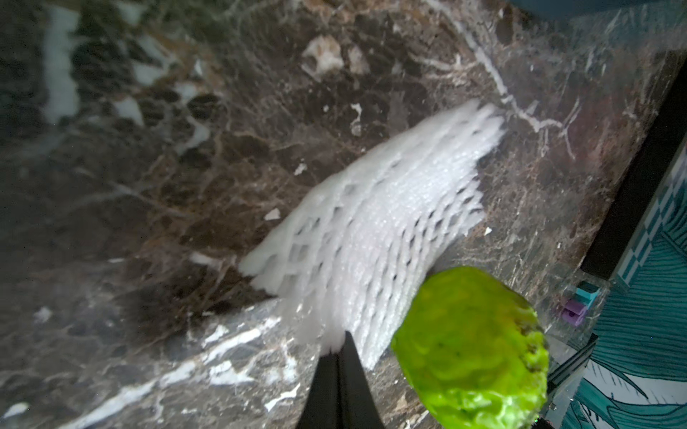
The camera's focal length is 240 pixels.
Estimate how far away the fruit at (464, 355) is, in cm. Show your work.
Real size ≈ 6.2 cm
Edges: (406, 377), (540, 327)
Apparent size = sqrt((540 - 406)^2 + (377 - 327)^2) = 143 px
Distance from the camera = focal length * real size / apparent size = 240 * 6.2 / 143 = 10.4 cm
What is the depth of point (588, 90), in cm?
19.5
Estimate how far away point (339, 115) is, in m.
0.098
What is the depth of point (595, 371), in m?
0.515
